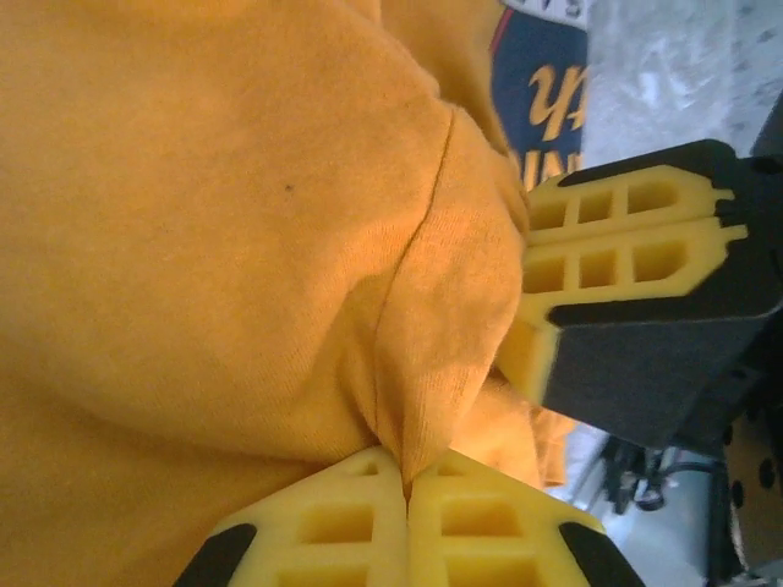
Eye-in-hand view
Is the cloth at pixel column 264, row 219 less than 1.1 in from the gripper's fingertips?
Nope.
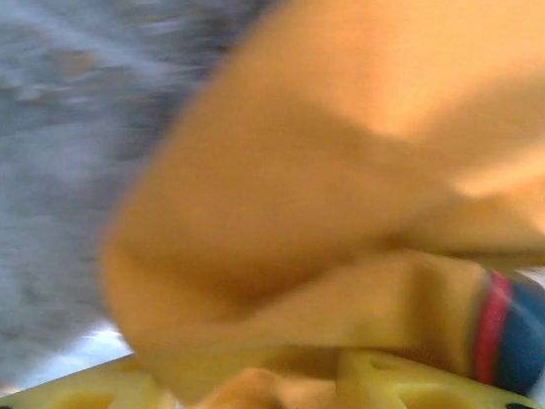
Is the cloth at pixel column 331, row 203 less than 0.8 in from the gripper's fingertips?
Nope.
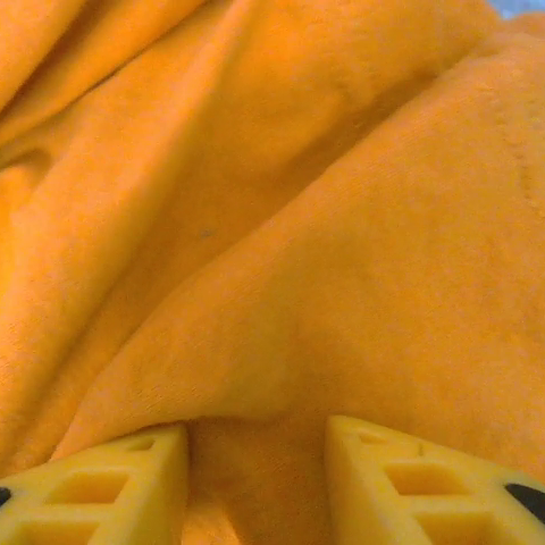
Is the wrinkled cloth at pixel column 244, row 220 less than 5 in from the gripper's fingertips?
Yep.
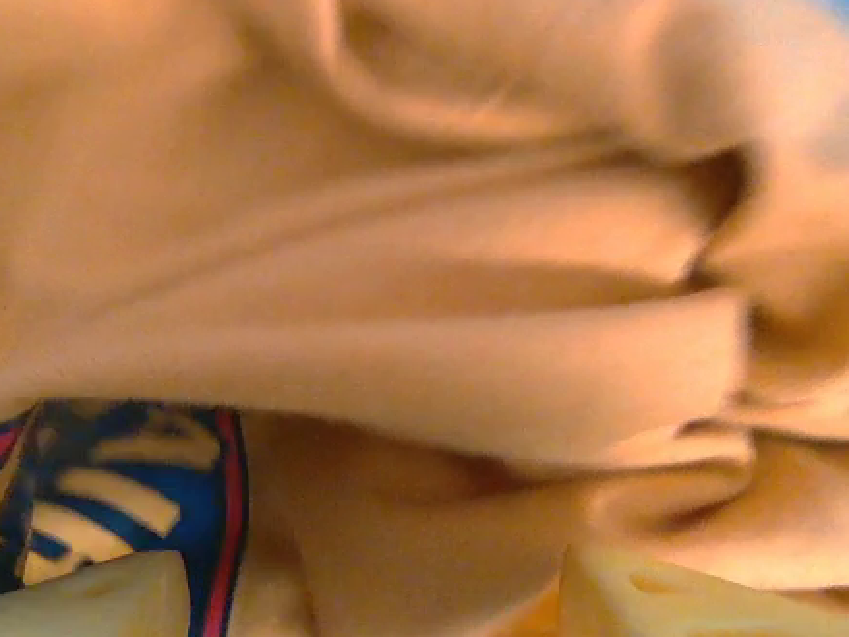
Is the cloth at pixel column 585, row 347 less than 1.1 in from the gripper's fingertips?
Nope.
